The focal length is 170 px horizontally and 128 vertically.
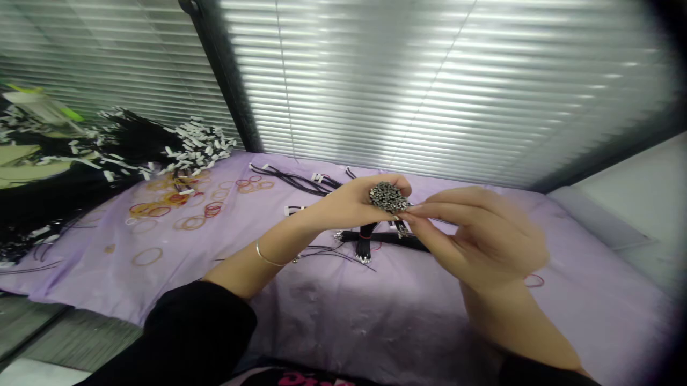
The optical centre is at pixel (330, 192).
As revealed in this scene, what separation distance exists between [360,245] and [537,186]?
2.446ft

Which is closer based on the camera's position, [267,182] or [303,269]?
[303,269]

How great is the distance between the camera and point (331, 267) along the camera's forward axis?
0.318m

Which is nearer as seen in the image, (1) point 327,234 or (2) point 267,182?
(1) point 327,234

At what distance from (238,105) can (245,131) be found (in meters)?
0.099

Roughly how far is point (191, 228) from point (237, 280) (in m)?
0.259

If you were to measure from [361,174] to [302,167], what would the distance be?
203 mm

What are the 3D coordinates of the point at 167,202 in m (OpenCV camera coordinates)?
(-0.410, 0.035, 0.426)

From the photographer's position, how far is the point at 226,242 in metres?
0.347

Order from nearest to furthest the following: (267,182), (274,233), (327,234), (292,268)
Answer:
1. (274,233)
2. (292,268)
3. (327,234)
4. (267,182)

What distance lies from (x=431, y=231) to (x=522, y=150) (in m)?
0.637

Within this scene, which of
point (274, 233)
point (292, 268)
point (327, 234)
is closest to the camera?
point (274, 233)

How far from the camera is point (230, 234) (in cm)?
36.4

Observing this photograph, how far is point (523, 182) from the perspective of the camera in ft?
1.963

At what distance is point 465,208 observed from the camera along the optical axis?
0.353 feet

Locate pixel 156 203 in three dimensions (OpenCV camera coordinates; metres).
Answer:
(-0.435, 0.037, 0.423)

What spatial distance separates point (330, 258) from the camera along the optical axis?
13.09 inches

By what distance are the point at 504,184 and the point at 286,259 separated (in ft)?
2.654

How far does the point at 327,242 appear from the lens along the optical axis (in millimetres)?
358

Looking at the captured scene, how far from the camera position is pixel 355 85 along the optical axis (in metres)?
0.442

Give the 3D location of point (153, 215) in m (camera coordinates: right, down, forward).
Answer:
(-0.414, 0.071, 0.397)

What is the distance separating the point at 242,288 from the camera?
204 millimetres

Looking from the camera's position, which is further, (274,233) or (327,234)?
(327,234)
